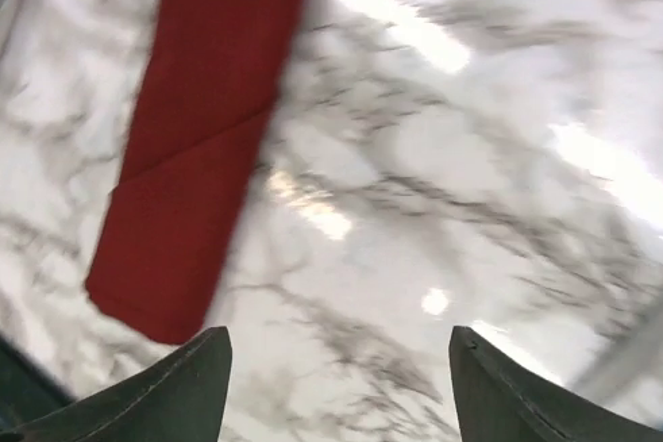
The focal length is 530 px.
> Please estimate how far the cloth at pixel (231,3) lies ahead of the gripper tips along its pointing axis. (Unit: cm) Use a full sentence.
Along the tool axis, the cloth at pixel (231,3) sits beyond the tool tip by 21.6 cm.
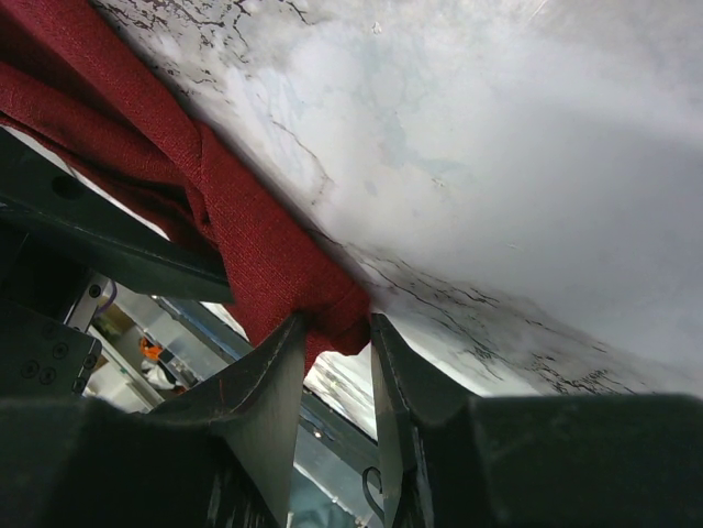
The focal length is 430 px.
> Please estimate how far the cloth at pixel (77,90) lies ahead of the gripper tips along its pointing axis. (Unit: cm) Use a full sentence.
Along the tool axis, the cloth at pixel (77,90) sits beyond the tool tip by 6.7 cm.
